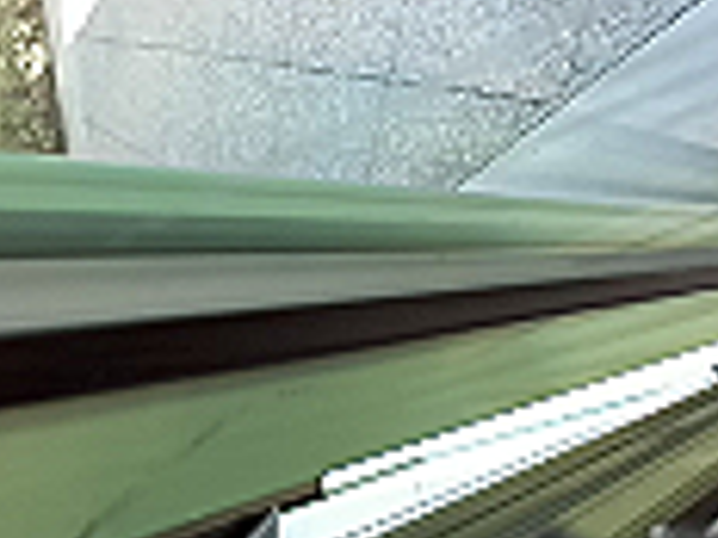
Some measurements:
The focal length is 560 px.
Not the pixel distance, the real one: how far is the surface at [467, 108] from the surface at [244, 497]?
Around 117.9 cm.

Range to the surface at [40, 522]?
Around 12.1 cm.

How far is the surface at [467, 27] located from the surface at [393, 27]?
Around 20.2 cm.

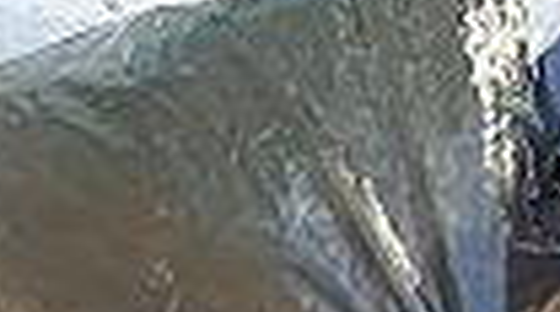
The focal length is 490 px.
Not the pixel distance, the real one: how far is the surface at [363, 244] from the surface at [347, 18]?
Around 6.3 cm.

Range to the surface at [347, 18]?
Around 13.6 cm.

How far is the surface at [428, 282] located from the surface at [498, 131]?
Around 4.4 cm.

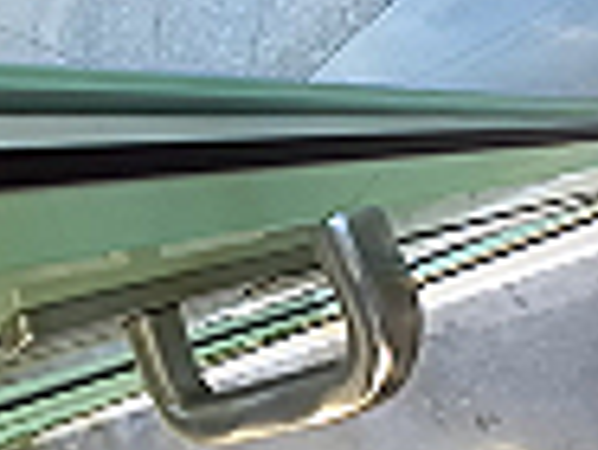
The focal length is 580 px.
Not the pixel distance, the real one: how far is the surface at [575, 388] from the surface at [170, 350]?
Around 116.2 cm.

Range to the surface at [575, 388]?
Around 116.9 cm.

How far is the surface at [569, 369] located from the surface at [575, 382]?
Around 2.7 cm.

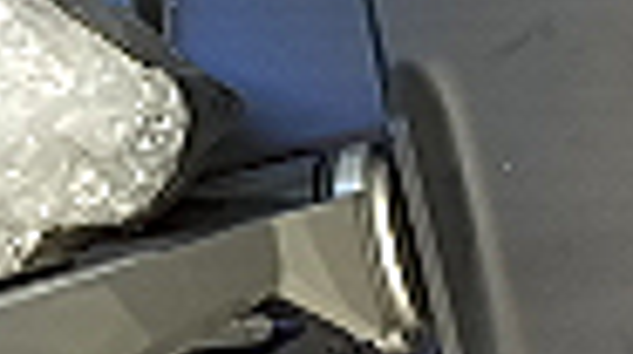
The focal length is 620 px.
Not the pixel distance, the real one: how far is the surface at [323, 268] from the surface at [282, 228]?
Around 3.2 cm.

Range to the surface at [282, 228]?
Around 27.0 cm.

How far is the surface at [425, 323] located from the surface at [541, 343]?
Around 6.7 cm.

